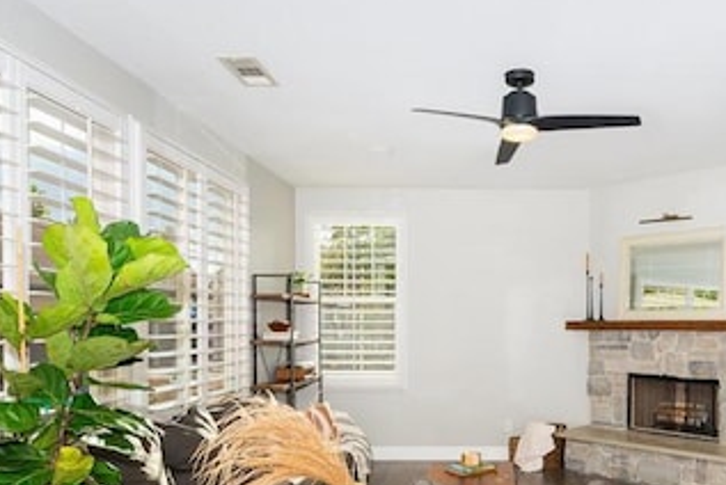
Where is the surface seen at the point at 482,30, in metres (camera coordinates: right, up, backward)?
(0.54, 0.90, -2.87)

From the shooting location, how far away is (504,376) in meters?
5.84

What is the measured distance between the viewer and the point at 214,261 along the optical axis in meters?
4.71

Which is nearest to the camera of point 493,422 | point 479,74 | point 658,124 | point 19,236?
point 19,236

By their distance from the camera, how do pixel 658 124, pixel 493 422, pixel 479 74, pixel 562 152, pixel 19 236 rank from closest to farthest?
pixel 19 236 < pixel 479 74 < pixel 658 124 < pixel 562 152 < pixel 493 422

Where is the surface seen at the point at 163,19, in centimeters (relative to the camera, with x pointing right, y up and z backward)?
(-79, 91, -310)

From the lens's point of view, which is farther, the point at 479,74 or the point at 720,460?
the point at 720,460

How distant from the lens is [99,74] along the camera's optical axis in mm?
3543

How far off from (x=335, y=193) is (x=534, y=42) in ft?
11.8

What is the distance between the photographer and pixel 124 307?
2262 mm

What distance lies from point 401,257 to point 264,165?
1467mm

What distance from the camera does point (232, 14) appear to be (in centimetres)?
299

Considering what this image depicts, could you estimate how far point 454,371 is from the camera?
5.95 m

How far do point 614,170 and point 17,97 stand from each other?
13.4 ft

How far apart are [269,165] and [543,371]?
3030 mm

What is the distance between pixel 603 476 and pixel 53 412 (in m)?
4.21

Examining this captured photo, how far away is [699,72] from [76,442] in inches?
125

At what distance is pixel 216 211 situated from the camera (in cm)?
482

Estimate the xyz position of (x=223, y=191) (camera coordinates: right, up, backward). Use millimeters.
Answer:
(-922, 325, -4923)

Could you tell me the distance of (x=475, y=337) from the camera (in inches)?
234

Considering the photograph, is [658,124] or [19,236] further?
[658,124]

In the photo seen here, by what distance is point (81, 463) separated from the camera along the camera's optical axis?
2.09 meters

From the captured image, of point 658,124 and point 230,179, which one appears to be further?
point 230,179
